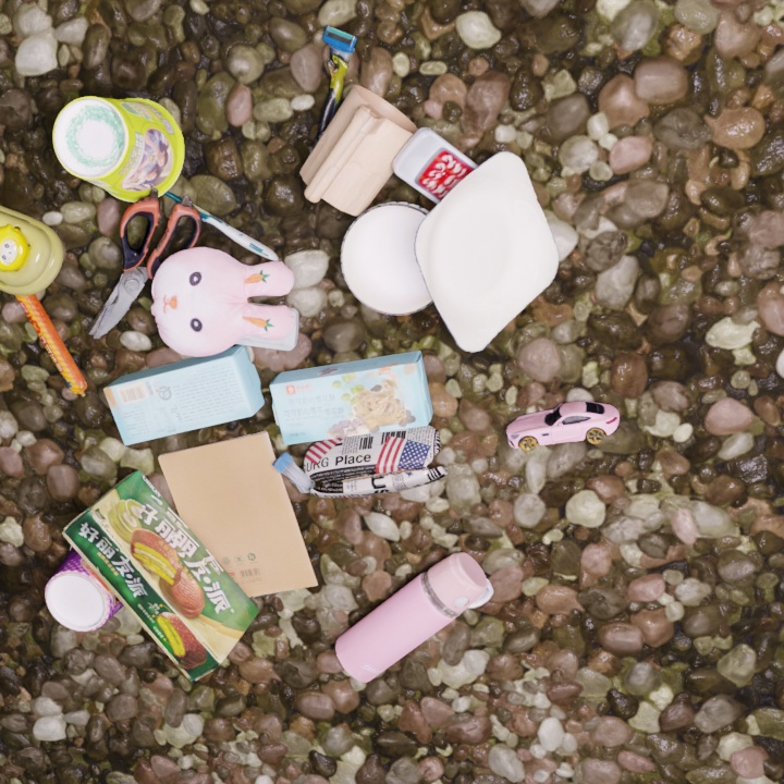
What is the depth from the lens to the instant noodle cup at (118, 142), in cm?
103.5
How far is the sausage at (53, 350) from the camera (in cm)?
118.8
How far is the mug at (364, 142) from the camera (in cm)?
99.9
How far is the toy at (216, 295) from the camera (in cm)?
109.7
